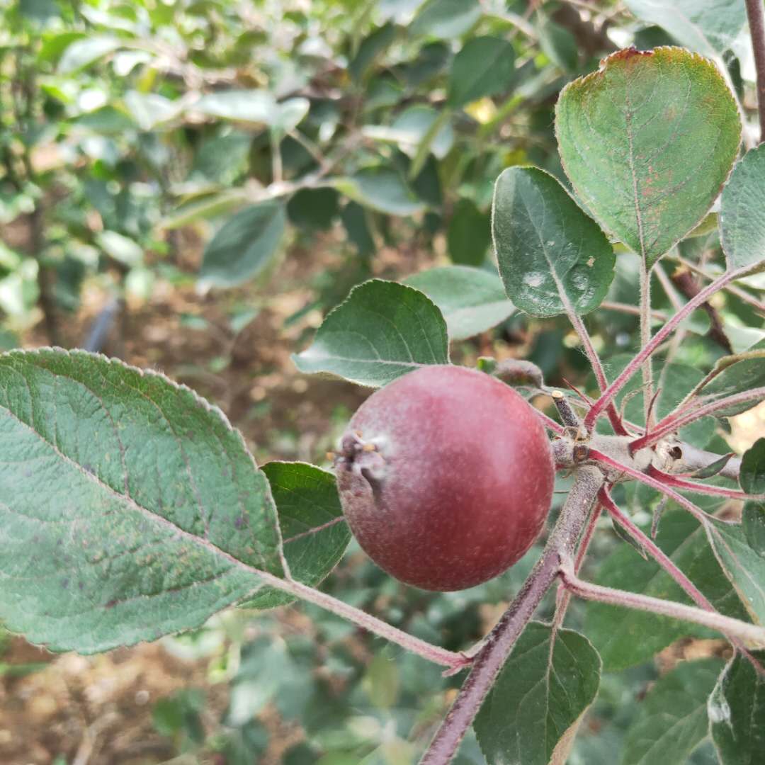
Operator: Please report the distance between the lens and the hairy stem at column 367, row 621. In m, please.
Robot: approx. 0.167 metres
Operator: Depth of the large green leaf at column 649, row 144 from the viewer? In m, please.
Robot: approx. 0.190 metres
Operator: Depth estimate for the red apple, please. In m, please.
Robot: approx. 0.154 metres
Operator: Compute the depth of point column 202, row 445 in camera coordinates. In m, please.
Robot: approx. 0.170 metres
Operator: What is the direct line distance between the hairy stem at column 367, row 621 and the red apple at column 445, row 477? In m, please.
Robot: approx. 0.028 metres
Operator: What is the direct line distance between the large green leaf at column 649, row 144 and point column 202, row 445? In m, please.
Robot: approx. 0.091 metres
